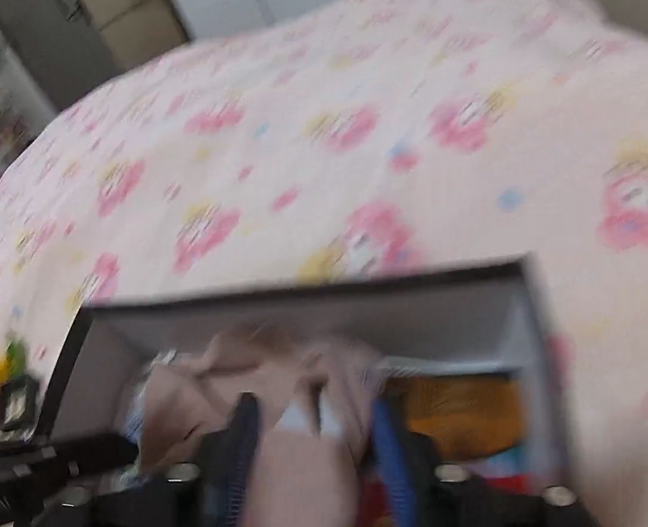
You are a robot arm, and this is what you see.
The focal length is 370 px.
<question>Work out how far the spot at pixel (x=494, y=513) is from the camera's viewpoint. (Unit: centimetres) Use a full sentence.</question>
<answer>The spot at pixel (x=494, y=513) is at a depth of 5.8 cm.</answer>
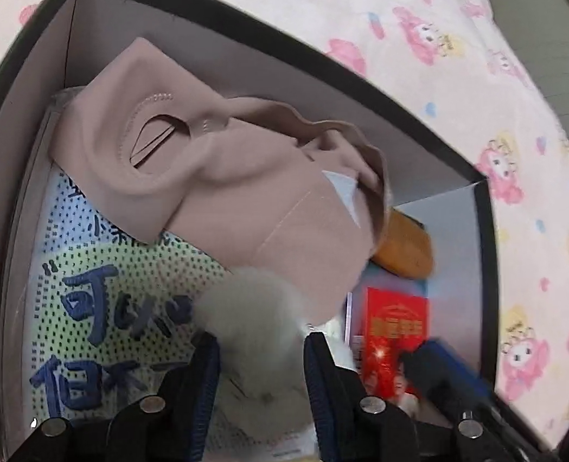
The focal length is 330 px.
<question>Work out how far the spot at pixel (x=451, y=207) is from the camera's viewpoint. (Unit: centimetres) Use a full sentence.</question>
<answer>The spot at pixel (x=451, y=207) is at a depth of 28.4 cm.</answer>
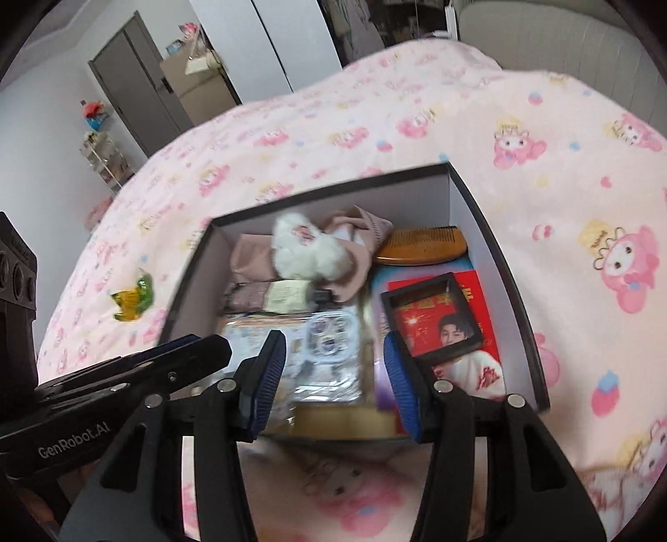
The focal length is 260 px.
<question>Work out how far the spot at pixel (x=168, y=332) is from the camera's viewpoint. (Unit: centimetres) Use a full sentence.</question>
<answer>The spot at pixel (x=168, y=332) is at a depth of 21.5 cm.</answer>
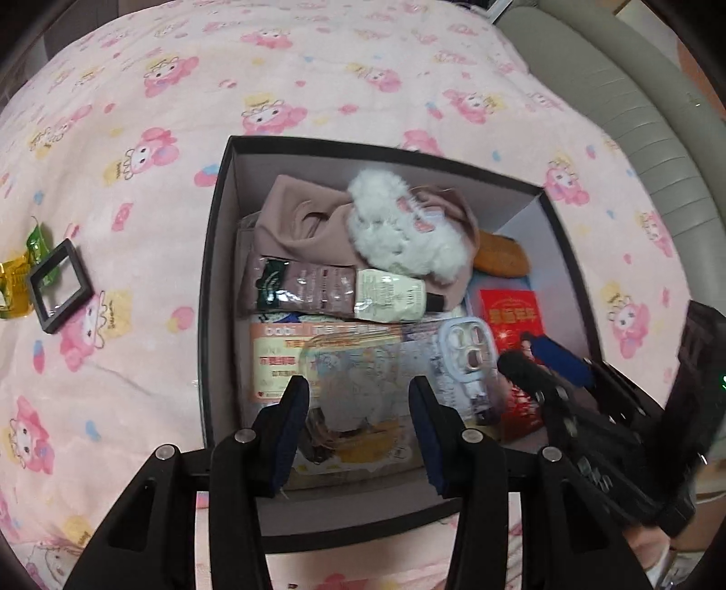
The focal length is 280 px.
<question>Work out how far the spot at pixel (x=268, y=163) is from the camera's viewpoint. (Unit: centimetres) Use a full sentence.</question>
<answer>The spot at pixel (x=268, y=163) is at a depth of 17.3 cm.</answer>
